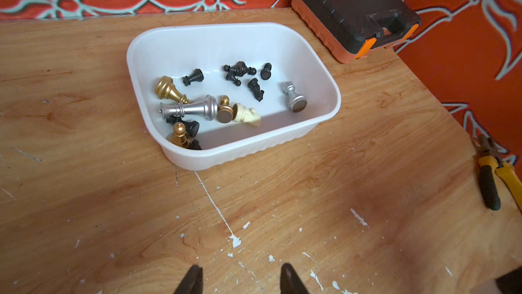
* **distance, fingertips to the black pawn at (196, 76):** 258 mm
* **the white storage box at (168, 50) forward offset from the fingertips along the gripper's axis:** 222 mm
* **the white storage box above/below tool axis (wrist cam):** up 90 mm
* **L/R of the white storage box w.r.t. gripper:** left
